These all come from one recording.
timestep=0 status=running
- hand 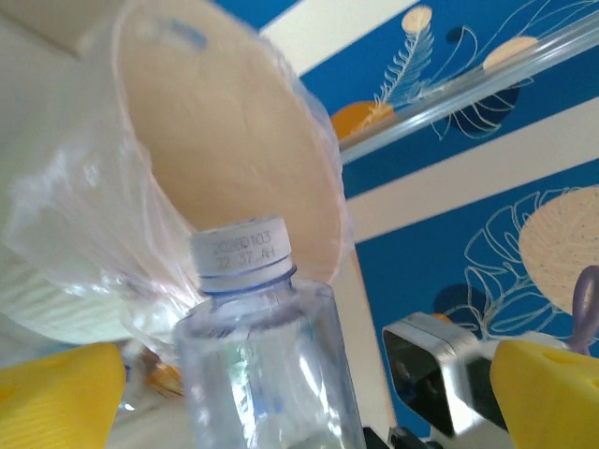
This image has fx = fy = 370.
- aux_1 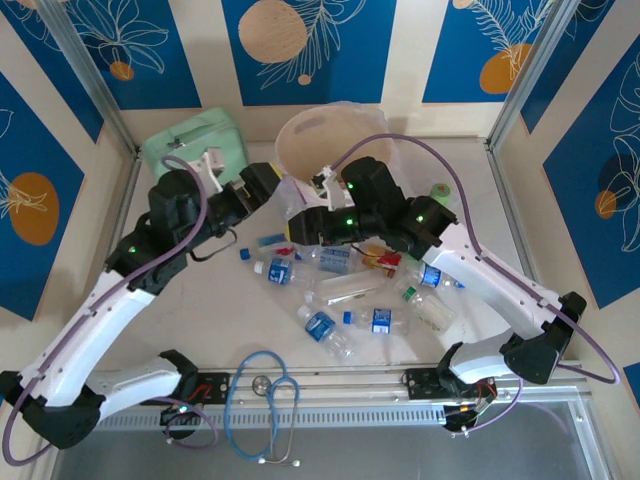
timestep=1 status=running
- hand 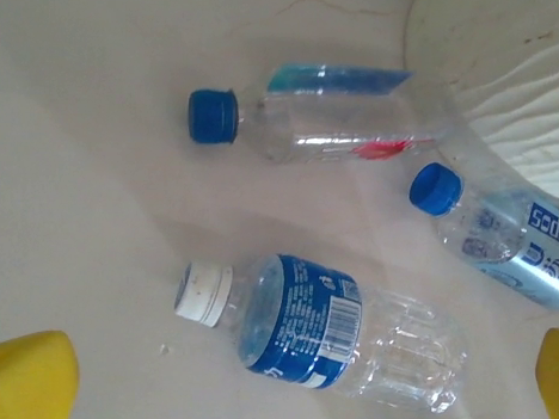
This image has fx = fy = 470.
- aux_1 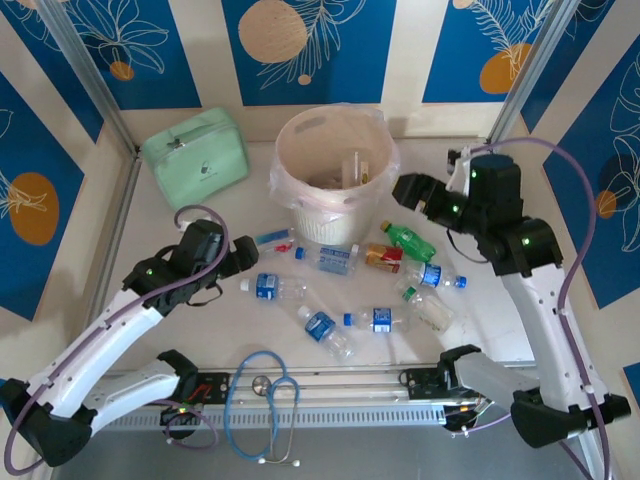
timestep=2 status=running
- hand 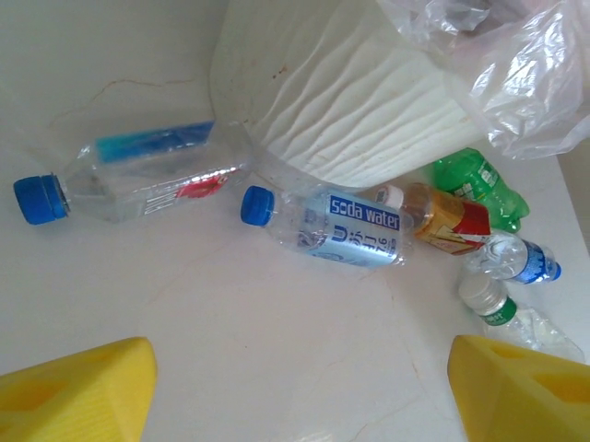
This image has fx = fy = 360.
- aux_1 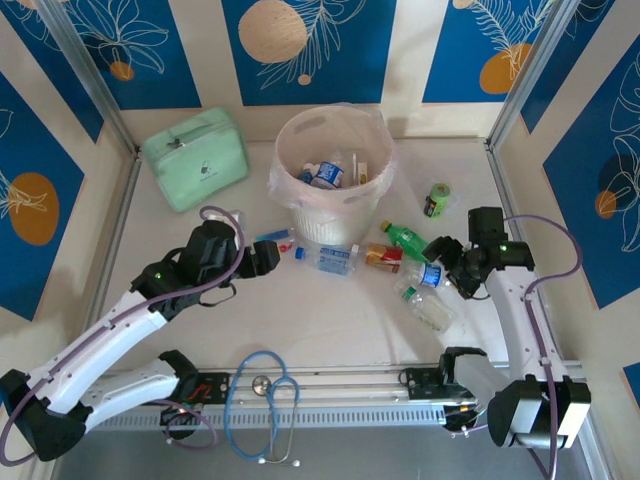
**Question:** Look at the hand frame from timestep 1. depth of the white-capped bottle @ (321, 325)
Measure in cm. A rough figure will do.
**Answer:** 23 centimeters

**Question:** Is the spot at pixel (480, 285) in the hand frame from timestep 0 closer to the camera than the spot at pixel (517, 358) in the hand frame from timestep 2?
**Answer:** no

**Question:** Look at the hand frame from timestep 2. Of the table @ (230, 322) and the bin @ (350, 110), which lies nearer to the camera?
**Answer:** the bin

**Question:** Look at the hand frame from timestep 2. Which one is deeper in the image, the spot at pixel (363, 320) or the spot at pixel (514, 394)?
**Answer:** the spot at pixel (363, 320)

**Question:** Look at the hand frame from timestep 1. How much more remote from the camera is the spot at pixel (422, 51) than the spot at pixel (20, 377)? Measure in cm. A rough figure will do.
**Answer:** 24 centimeters

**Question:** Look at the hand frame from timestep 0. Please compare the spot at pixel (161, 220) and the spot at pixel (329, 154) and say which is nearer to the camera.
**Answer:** the spot at pixel (161, 220)

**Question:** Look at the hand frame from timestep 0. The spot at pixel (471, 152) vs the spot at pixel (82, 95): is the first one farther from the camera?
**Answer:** yes

